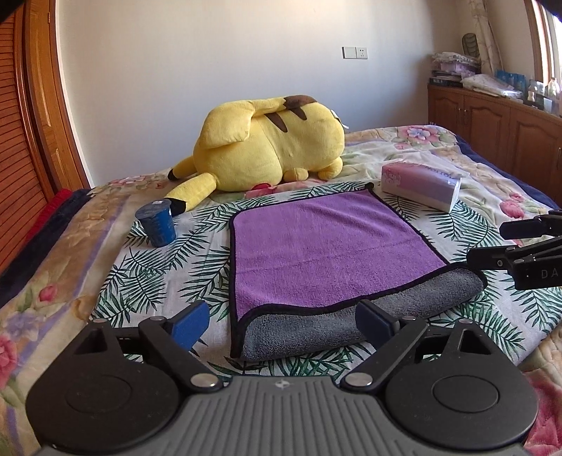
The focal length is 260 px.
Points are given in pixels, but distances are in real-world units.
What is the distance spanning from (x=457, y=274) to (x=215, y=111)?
1.829 feet

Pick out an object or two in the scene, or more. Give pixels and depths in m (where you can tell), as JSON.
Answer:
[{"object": "yellow plush toy", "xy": [267, 144], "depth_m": 0.566}, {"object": "grey underside shows", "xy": [351, 323]}, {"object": "blue cup", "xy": [157, 225], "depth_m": 0.386}, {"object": "tissue pack", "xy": [422, 182], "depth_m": 0.415}, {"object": "purple towel", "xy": [323, 253], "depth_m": 0.343}]

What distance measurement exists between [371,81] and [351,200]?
1388 mm

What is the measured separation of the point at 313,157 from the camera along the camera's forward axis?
595 millimetres

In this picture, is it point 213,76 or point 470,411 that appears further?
point 213,76

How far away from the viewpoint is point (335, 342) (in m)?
0.221

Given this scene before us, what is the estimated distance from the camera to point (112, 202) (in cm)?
59.9

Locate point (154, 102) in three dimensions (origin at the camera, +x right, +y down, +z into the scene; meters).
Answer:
(-0.773, -0.839, 1.249)

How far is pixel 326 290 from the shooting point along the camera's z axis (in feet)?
0.943

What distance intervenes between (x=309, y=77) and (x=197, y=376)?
1638mm

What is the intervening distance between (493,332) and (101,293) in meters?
0.504

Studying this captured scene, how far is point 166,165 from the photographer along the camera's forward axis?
149.2 centimetres

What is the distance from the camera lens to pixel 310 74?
131.9cm

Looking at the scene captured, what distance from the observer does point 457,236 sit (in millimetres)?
345

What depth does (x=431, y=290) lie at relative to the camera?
9.61 inches

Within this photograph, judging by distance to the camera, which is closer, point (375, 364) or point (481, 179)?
point (375, 364)

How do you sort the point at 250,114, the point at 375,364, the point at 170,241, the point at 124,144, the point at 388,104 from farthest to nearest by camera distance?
the point at 388,104 → the point at 124,144 → the point at 250,114 → the point at 170,241 → the point at 375,364

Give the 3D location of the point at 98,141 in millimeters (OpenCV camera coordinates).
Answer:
(-1201, -662, 1285)
